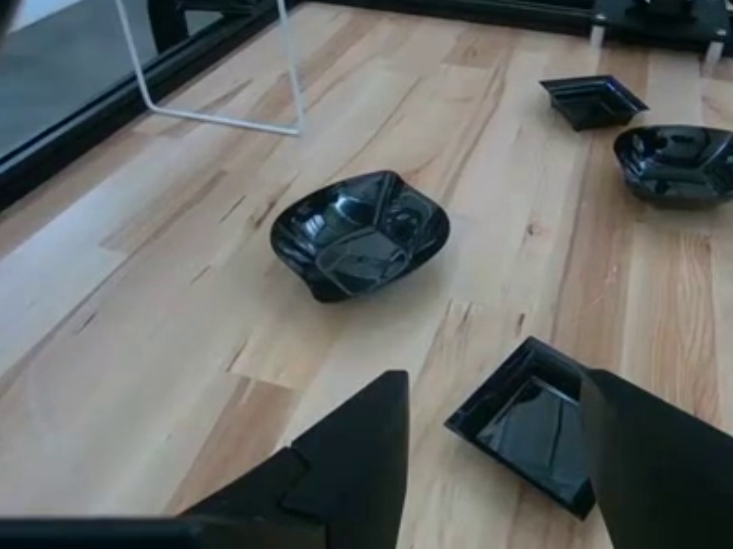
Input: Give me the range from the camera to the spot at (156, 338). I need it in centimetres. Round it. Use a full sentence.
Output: The estimated depth of the spot at (156, 338) from the camera is 30 centimetres.
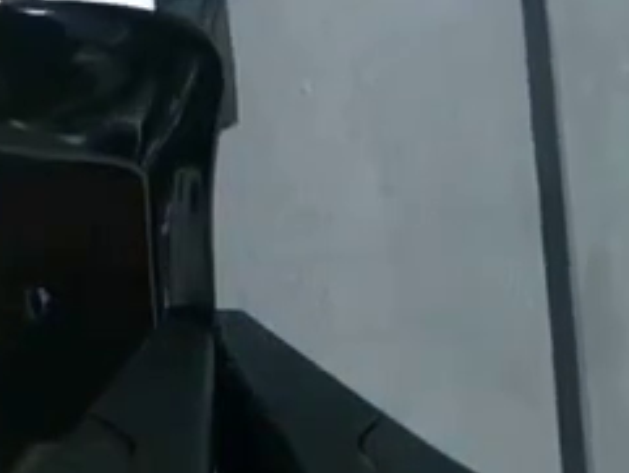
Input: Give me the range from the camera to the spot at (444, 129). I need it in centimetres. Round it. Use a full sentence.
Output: The estimated depth of the spot at (444, 129) from the camera is 166 centimetres.
